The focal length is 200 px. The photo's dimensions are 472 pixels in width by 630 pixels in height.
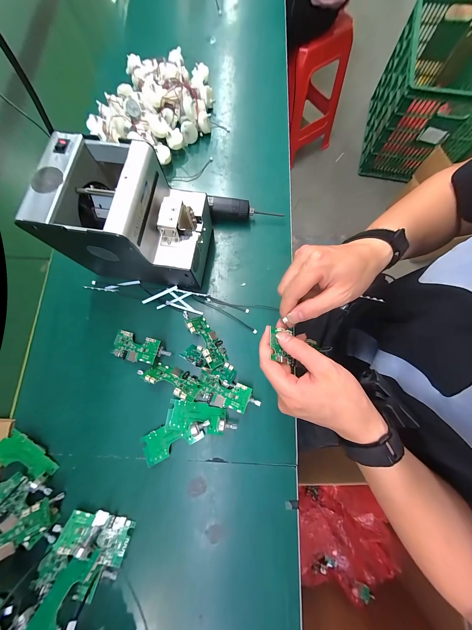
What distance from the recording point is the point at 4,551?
0.762 feet

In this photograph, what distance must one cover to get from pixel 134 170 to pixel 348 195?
1.45 metres

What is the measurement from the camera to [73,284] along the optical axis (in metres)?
0.34

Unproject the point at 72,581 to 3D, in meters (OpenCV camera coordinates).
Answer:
(-0.189, 0.307, 0.231)

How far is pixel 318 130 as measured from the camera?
1.16m

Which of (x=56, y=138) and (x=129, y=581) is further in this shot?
(x=129, y=581)

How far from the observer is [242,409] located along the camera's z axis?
28.5 cm

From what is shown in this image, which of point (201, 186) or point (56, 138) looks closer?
point (56, 138)

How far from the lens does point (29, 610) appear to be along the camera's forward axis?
22.3 cm

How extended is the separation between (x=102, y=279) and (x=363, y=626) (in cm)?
124.4

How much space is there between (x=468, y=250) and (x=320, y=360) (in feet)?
0.57

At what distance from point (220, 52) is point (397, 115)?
94.6 cm

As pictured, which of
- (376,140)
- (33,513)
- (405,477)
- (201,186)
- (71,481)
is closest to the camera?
(405,477)

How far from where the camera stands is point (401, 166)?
112.7 cm

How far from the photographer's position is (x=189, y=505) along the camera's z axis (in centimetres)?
28.0

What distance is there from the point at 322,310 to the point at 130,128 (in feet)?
1.53

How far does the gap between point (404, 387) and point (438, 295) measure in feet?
0.37

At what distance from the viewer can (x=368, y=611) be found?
0.66 meters

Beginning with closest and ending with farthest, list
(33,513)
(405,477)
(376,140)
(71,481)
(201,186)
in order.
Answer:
(405,477), (33,513), (71,481), (201,186), (376,140)

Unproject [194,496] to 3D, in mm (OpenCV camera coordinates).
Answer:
(-59, 255, 282)

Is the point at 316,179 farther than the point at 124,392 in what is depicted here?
Yes

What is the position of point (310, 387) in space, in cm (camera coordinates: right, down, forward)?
(7.5, 7.3, 20.1)

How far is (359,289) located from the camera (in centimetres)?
21.8
